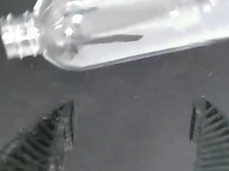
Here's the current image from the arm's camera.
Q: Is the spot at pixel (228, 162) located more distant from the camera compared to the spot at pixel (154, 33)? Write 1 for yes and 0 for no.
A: 0
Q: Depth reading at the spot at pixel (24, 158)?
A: 9.9 cm.
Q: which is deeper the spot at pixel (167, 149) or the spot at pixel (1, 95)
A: The spot at pixel (167, 149).
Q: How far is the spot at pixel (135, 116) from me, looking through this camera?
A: 20.6 cm.
